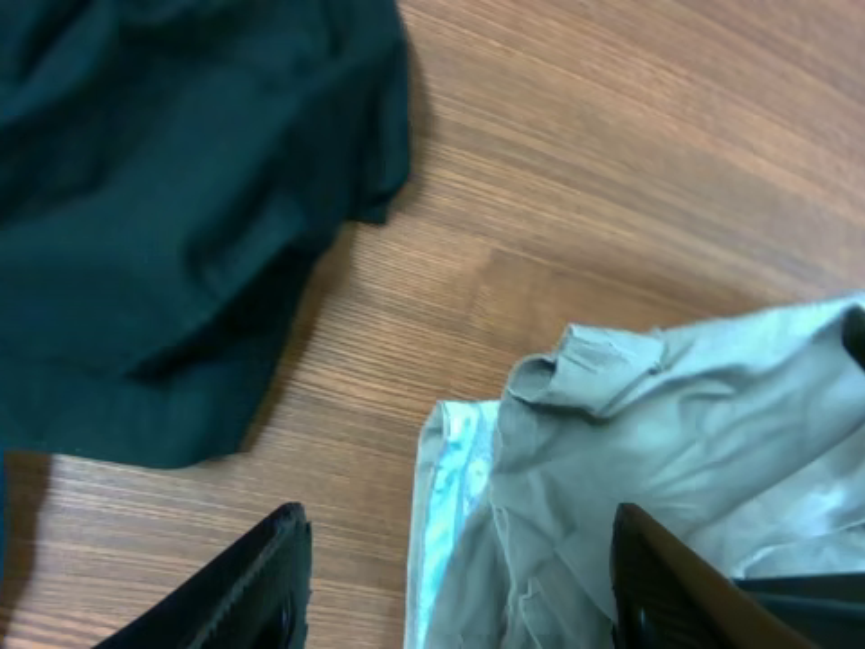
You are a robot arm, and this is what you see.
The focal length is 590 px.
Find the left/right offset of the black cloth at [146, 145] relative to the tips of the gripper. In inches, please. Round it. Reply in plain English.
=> Something like 4 inches left.
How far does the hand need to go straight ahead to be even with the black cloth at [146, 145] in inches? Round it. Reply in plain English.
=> I'd say 6 inches.
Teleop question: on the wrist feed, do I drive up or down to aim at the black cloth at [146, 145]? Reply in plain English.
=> Camera frame says up.
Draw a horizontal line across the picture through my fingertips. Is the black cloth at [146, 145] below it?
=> No.
